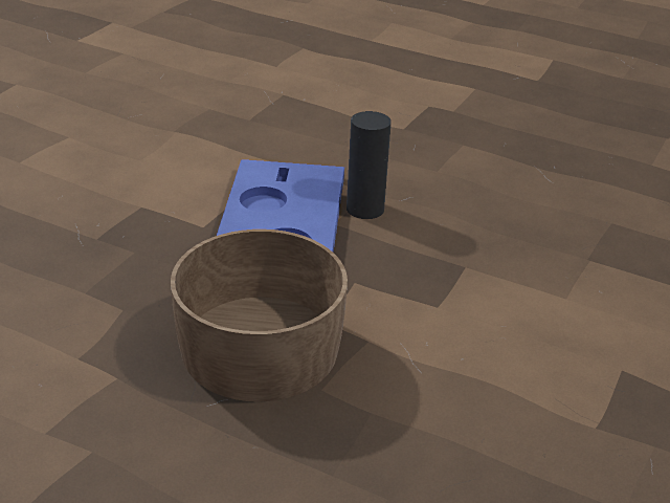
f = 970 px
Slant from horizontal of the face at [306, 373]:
84°
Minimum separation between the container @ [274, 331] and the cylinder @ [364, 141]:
3.7 in
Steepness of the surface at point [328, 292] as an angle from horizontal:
86°
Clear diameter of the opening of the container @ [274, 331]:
3.2 in
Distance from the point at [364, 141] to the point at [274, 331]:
6.8 in
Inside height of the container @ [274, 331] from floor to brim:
1.6 in
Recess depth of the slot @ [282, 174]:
0.3 in
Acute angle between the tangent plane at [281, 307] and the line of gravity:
90°
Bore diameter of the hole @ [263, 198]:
1.2 in
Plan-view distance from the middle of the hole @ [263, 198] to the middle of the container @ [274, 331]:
5.1 in
